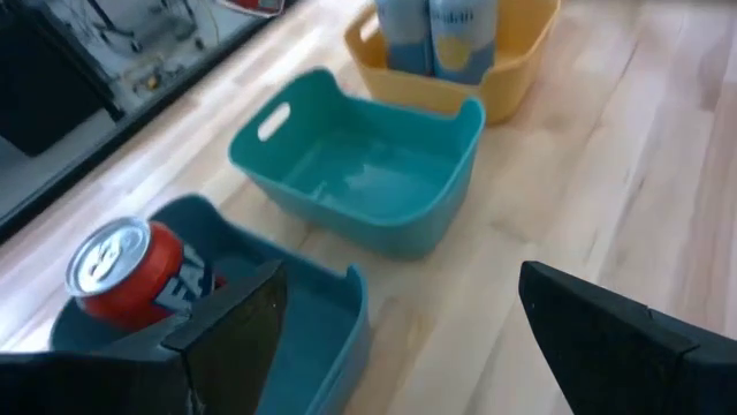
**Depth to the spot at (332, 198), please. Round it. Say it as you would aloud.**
thirty-seven centimetres

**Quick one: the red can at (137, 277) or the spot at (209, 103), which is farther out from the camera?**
the spot at (209, 103)

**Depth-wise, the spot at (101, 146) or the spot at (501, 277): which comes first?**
the spot at (501, 277)

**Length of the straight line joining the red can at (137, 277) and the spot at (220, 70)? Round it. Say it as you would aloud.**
forty-six centimetres

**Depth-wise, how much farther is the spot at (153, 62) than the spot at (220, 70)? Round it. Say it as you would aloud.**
one hundred ninety-one centimetres

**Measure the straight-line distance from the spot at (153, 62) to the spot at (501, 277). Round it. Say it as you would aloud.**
two hundred ninety centimetres

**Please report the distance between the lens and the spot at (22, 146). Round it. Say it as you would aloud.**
one hundred ninety-eight centimetres

